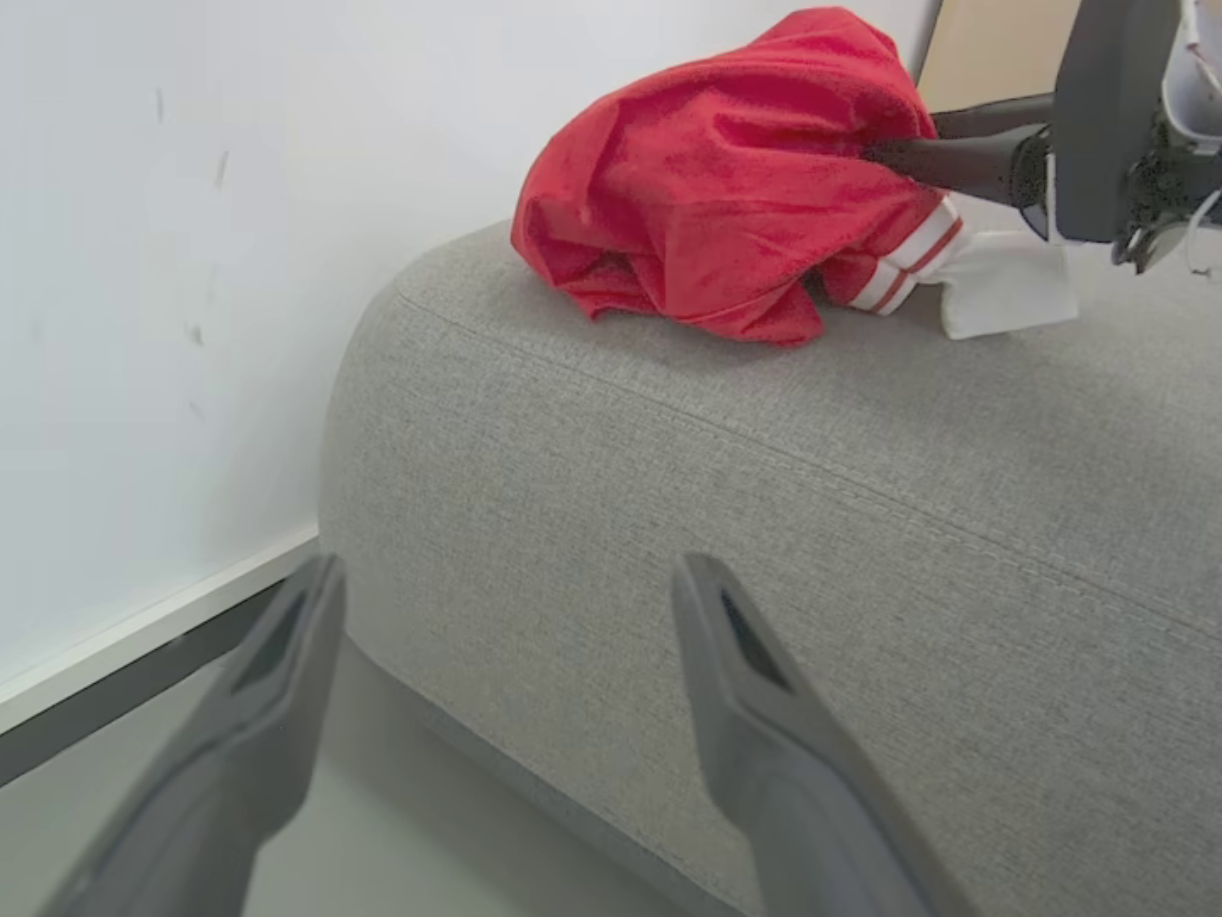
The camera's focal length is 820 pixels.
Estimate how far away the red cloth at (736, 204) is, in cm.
34.3
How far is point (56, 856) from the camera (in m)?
0.483
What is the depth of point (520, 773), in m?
0.471
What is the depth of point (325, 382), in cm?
60.6
